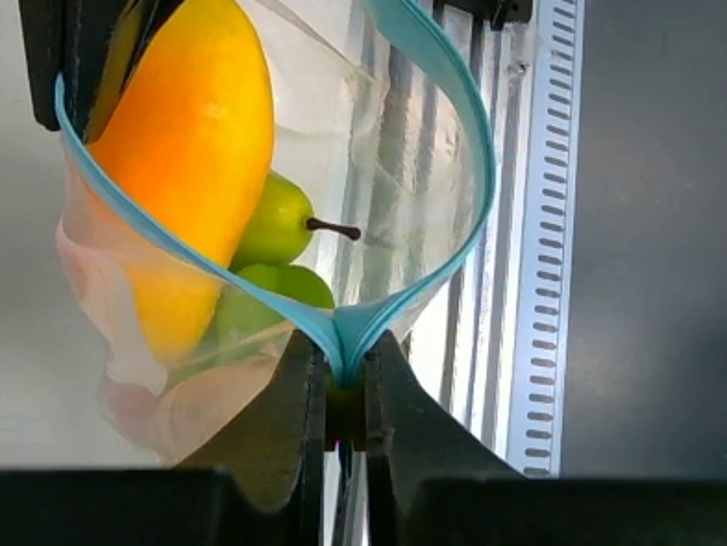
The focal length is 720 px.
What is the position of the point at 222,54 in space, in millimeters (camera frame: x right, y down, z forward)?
(-39, -61, 200)

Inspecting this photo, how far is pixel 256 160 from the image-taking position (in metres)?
0.213

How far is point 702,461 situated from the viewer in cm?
49.2

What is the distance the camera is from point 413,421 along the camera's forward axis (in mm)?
97

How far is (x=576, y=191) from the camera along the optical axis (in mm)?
480

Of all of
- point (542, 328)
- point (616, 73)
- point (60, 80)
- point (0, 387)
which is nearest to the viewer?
point (60, 80)

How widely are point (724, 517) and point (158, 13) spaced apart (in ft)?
0.510

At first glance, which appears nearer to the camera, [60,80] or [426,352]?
[60,80]

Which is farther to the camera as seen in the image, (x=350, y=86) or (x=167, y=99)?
(x=350, y=86)

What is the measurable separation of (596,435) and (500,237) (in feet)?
0.462

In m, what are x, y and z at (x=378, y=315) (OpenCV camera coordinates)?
(0.003, 0.008, 0.133)

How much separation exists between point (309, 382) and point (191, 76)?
11.4 cm

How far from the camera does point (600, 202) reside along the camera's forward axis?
1.597 ft

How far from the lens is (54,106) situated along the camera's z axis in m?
0.147

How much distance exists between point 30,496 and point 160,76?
0.572ft

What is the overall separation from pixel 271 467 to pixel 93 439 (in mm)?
290

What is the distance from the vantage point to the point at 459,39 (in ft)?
1.498

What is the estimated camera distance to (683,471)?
1.591 ft

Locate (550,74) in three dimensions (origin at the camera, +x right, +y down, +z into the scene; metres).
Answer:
(0.126, -0.134, 0.483)

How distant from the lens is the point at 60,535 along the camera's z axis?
33 mm

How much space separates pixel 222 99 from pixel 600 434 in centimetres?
35.7

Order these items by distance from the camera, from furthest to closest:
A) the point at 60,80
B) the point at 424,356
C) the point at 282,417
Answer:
1. the point at 424,356
2. the point at 60,80
3. the point at 282,417

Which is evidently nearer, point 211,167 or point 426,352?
point 211,167
